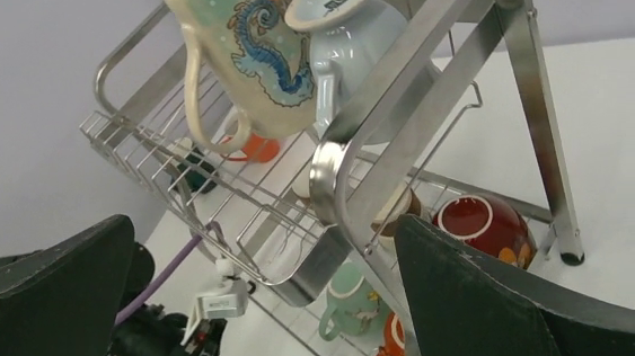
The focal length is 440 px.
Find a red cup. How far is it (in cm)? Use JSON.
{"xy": [483, 221], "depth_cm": 45.6}
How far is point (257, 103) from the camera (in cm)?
34.4
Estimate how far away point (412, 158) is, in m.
0.27
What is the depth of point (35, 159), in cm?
84.9
